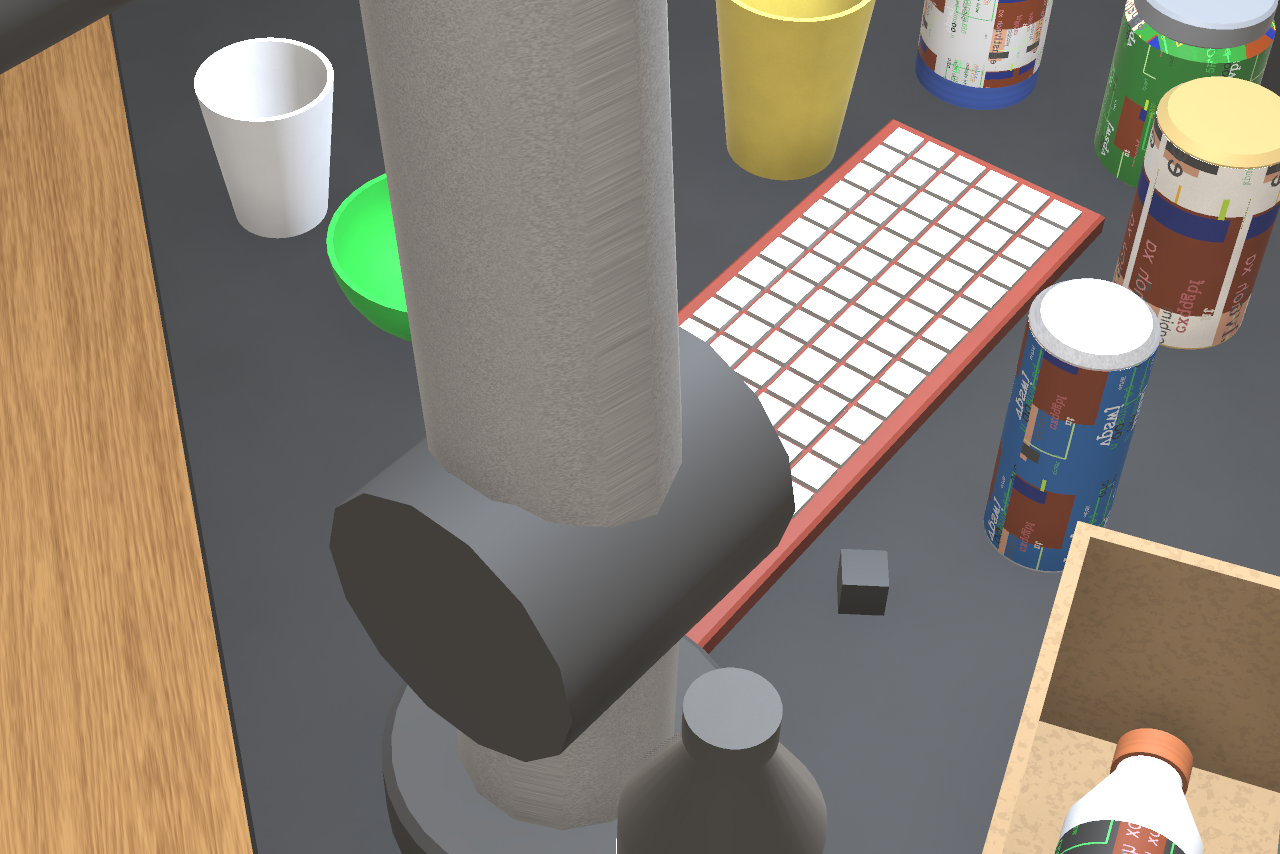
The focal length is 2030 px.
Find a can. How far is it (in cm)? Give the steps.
Location: (1069, 418)
Opposite edges: (1008, 408), (1129, 442)
Size in the image = √((1129 − 1008)² + (442 − 408)²) = 126 px
True size ≈ 5.1 cm
Distance from the camera = focal length × true size ÷ size in the image = 2030 × 5.1 ÷ 126 = 82.2 cm
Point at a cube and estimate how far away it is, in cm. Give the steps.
Location: (862, 582)
Opposite edges: (861, 614), (864, 550)
Size in the image = √((864 − 861)² + (614 − 550)²) = 64 px
True size ≈ 2.8 cm
Distance from the camera = focal length × true size ÷ size in the image = 2030 × 2.8 ÷ 64 = 88.8 cm
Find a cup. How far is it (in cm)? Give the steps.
Location: (275, 149)
Opposite edges: (264, 38), (264, 236)
Size in the image = 236 − 38 = 198 px
True size ≈ 9.9 cm
Distance from the camera = focal length × true size ÷ size in the image = 2030 × 9.9 ÷ 198 = 101.5 cm
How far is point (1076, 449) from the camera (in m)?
0.838
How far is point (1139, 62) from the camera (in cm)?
103.2
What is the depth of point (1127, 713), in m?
0.819
